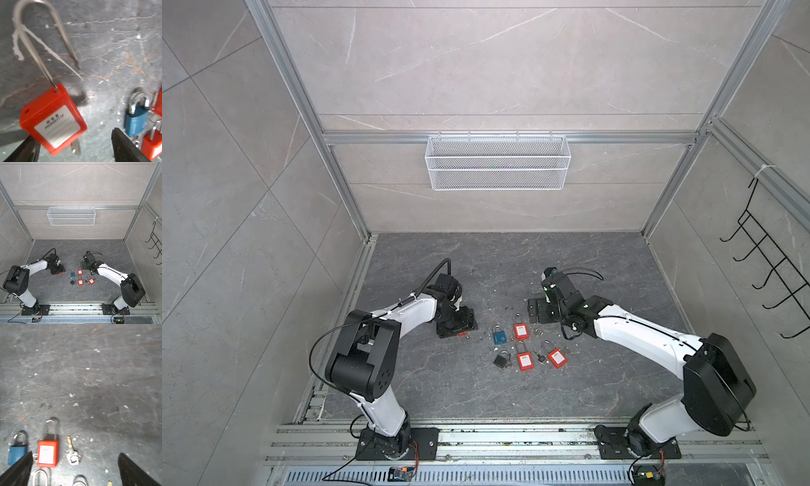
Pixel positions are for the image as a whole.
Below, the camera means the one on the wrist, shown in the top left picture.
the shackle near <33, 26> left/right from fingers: left by 1.1 inches
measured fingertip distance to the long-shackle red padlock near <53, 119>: 1.4 inches
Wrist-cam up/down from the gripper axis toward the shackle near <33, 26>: up
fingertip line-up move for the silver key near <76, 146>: right by 0.0 inches and down by 1.7 inches
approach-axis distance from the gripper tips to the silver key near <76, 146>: 0.7 inches
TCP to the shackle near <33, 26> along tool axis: 0.6 inches
